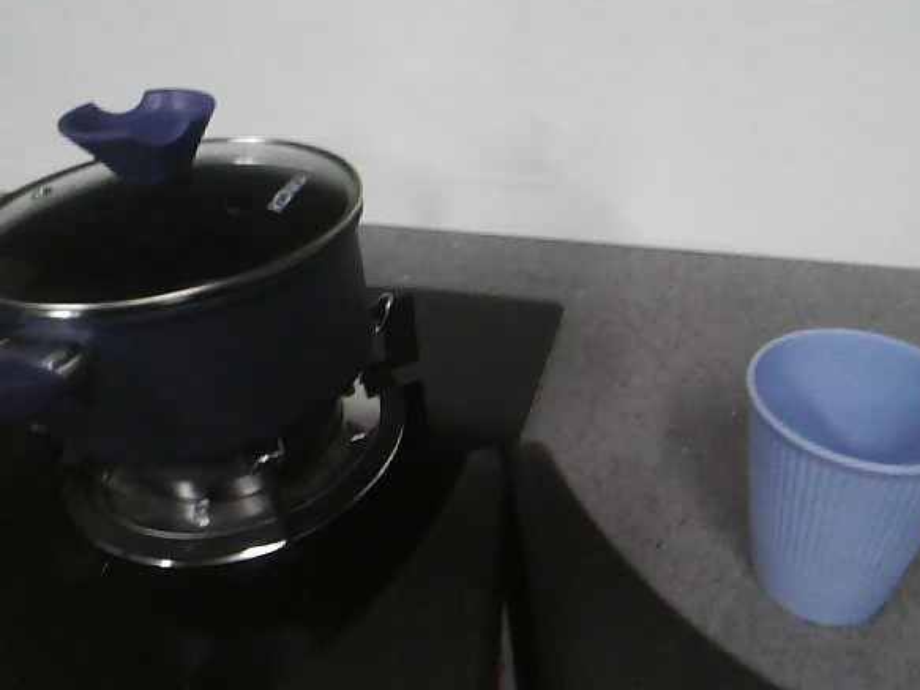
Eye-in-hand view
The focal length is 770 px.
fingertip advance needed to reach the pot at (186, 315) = 0.17 meters.
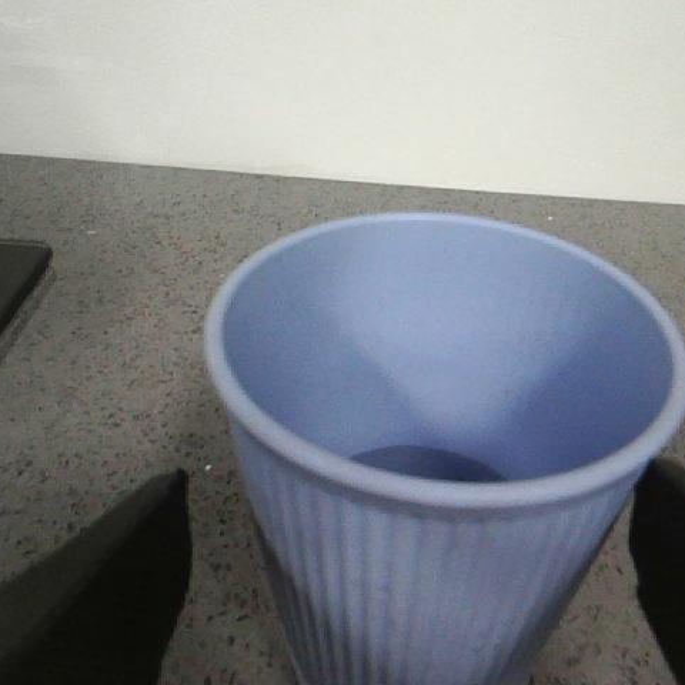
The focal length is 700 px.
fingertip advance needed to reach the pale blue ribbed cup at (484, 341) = 0.05 meters.
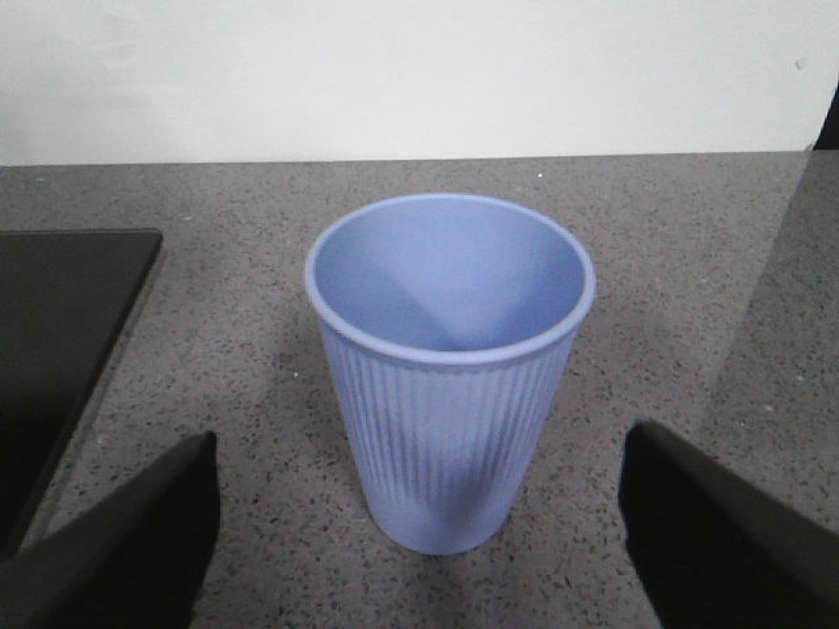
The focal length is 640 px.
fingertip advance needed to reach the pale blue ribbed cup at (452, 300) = 0.12 meters.
